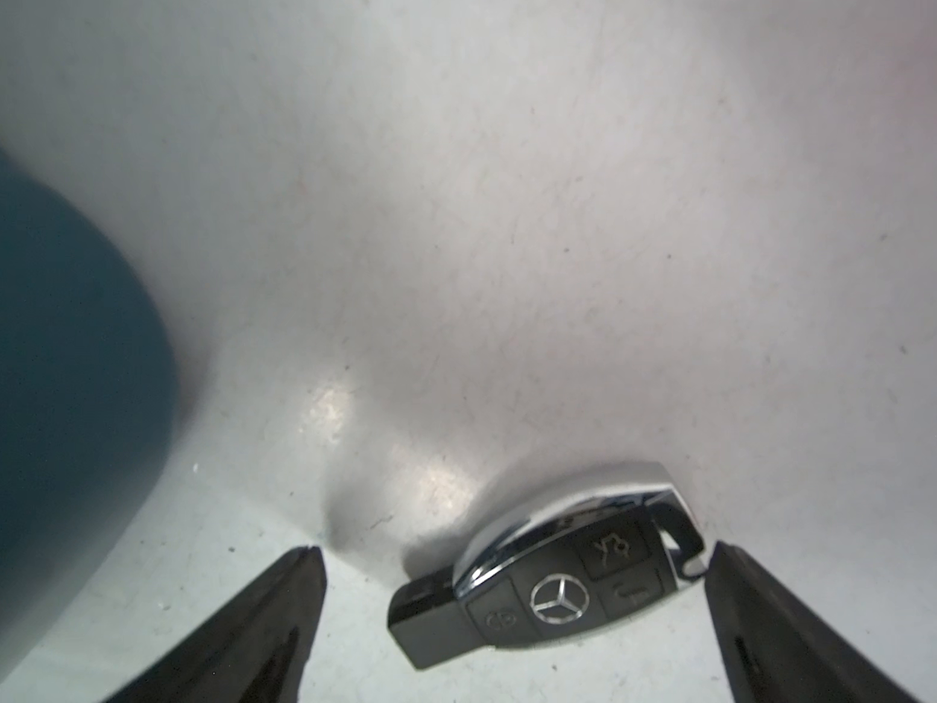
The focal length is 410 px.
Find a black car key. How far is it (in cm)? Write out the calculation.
Position in the image: (598, 548)
Endpoints: (400, 646), (686, 503)
Apparent size = sqrt((686 - 400)^2 + (646 - 503)^2) = 320 px
Real size: about 7.5 cm
Depth = focal length * real size / apparent size = 410 * 7.5 / 320 = 9.6 cm
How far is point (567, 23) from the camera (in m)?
0.07
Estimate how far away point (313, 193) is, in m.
0.08
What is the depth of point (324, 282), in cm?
8.4
